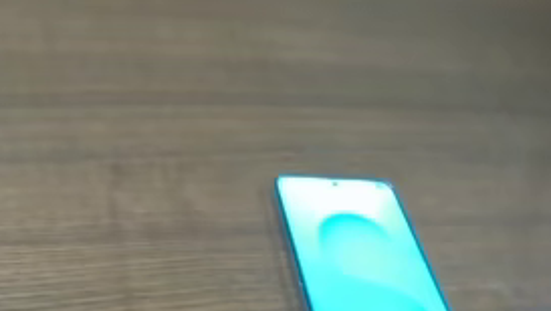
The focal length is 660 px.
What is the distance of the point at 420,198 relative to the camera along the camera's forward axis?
1.271 ft

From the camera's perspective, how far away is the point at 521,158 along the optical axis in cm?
45.0

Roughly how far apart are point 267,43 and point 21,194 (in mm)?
226

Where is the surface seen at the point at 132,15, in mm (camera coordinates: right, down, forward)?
(-101, -98, 448)

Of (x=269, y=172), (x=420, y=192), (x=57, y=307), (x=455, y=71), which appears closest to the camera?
(x=57, y=307)

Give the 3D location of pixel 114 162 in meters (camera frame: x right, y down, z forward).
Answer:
(-0.085, 0.004, 0.337)

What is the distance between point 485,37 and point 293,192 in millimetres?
310

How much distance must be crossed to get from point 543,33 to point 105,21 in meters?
0.406

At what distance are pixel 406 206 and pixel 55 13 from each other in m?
0.257

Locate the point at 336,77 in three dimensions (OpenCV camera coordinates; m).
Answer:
(0.041, -0.055, 0.461)

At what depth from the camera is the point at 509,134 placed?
470 millimetres

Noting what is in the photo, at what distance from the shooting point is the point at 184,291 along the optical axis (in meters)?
0.290

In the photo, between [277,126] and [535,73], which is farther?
[535,73]

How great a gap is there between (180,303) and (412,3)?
399 millimetres

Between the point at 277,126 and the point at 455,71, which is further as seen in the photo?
the point at 455,71

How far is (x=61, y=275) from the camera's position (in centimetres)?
27.7

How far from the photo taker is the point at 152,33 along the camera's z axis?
1.437 feet

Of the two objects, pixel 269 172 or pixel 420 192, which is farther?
pixel 420 192

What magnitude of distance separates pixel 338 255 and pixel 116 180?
0.116m

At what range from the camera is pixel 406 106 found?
459mm

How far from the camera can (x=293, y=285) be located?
312 millimetres

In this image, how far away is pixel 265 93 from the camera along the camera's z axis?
42.2 centimetres

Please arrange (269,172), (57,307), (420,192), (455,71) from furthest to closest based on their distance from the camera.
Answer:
(455,71), (420,192), (269,172), (57,307)
